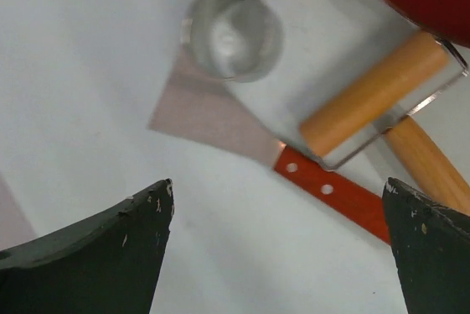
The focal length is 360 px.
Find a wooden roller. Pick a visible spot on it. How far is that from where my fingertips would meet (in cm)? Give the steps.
Where the fingertips would meet: at (276, 188), depth ≈ 14.9 cm
Wooden roller: at (415, 61), depth ≈ 23.0 cm
Ahead = object depth - fingertip depth = 23.0 - 14.9 = 8.1 cm
Right of the fingertips ≈ 8.8 cm
Down from the fingertips ≈ -7.0 cm
Distance = √(ahead² + right² + down²) = √(8.1² + 8.8² + (-7.0)²) = 13.9 cm
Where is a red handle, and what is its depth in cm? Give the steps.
Location: (350, 200)
Edges: (331, 205), (347, 179)
Size in pixels = √((347 - 331)² + (205 - 179)²) = 31 px
Actual size ≈ 2.2 cm
Distance = focal length · actual size / size in pixels = 360 · 2.2 / 31 = 25.5 cm
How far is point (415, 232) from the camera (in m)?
0.111
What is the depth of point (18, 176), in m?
0.394
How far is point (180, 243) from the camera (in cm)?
32.4
